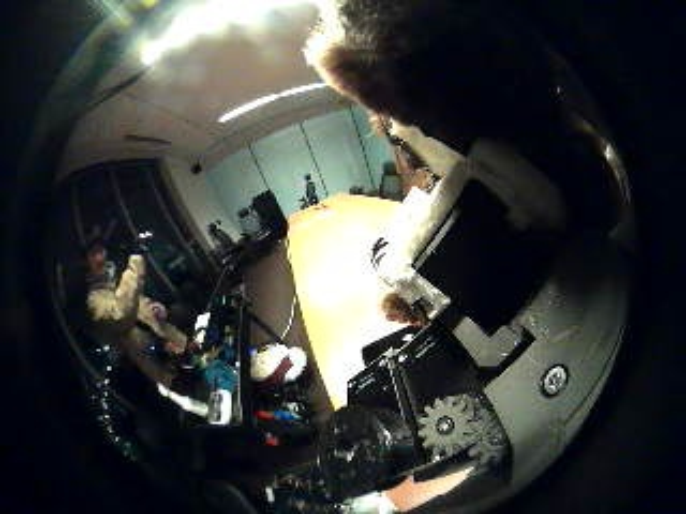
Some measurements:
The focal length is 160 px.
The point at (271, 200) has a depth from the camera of 11.8 feet.
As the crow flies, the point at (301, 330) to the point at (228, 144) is 16.9 feet.
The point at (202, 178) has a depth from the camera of 11.4 feet.
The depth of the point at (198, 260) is 8.0 feet.
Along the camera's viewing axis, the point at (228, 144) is 11.2 feet out.
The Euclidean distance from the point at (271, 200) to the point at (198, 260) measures 6.9 feet.
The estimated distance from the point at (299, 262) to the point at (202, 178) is 15.7 feet.
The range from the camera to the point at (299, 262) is 4.6 feet.
